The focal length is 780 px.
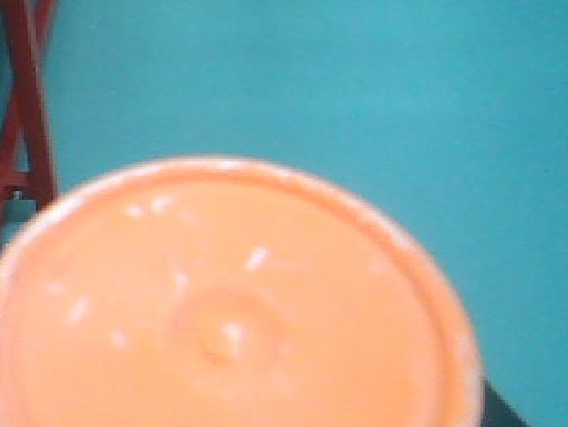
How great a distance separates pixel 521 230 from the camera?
1641 millimetres

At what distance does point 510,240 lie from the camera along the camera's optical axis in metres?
1.617

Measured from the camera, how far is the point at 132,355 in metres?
0.087

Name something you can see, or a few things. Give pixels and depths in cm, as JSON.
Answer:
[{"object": "blurred orange cylinder", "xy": [222, 349], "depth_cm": 8.9}]

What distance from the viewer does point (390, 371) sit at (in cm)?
9.0

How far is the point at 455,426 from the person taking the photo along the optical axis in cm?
8.6

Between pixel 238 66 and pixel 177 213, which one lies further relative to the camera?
pixel 238 66

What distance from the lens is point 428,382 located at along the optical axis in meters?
0.089

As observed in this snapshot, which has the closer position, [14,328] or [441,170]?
[14,328]

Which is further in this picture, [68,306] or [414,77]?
[414,77]

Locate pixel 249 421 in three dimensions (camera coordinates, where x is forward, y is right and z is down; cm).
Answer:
(8.4, -0.4, 2.2)

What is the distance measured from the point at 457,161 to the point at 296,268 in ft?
5.619

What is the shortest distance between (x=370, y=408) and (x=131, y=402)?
0.025 m

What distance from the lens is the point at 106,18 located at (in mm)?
2046

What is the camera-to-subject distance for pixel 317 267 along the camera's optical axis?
9.7cm

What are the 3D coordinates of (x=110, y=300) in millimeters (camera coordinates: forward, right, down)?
(91, -20, 10)

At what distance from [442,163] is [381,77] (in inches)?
12.51

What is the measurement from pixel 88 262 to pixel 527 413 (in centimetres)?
135.2
